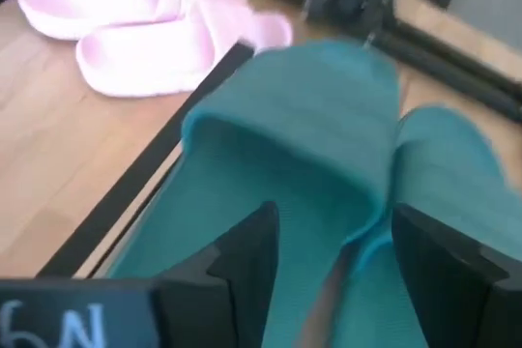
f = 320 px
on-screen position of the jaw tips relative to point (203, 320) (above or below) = above
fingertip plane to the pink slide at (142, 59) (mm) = 299
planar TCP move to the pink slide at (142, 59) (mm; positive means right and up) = [-204, 50]
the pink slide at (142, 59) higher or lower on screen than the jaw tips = higher
